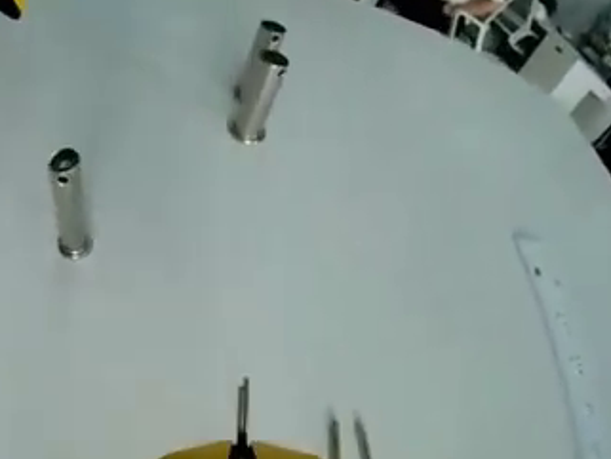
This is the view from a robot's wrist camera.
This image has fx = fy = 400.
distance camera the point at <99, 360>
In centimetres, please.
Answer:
about 15.7 cm
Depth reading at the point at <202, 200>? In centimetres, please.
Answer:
about 23.1 cm
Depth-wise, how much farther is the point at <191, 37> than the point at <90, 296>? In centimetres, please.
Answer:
about 16.5 cm
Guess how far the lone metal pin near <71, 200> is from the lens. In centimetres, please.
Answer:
about 14.9 cm
